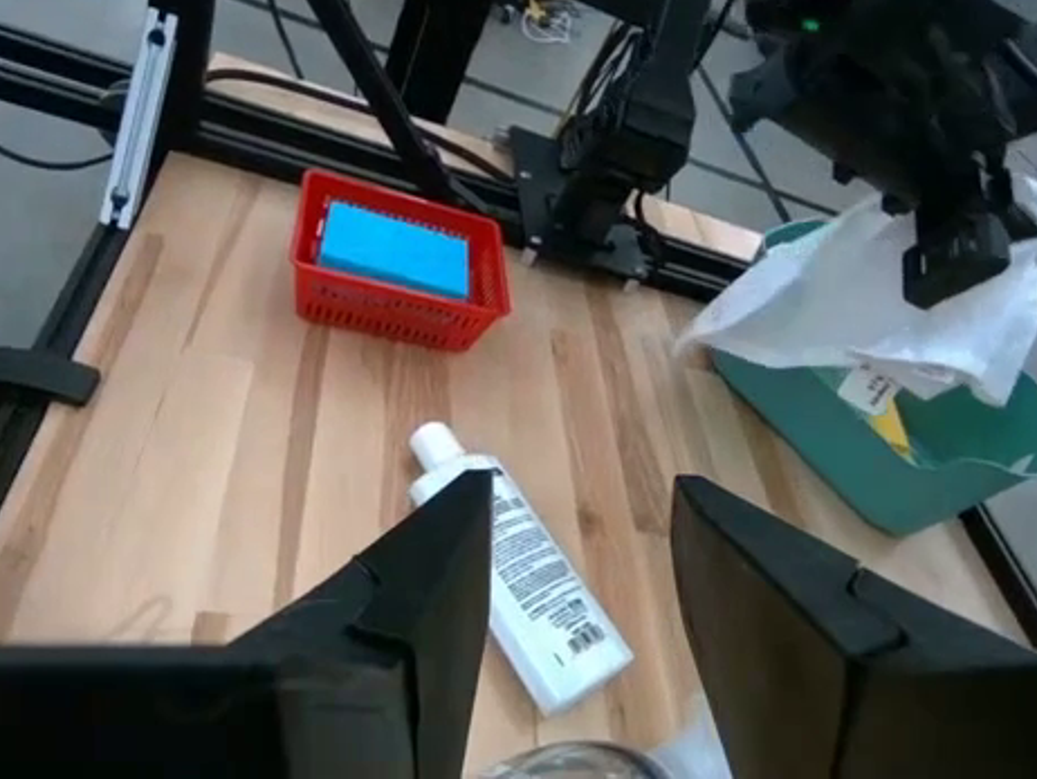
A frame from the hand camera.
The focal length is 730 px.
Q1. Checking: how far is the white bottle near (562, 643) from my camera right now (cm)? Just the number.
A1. 38.2

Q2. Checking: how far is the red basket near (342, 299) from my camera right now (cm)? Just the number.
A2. 49.5

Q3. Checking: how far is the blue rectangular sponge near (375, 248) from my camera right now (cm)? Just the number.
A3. 50.5

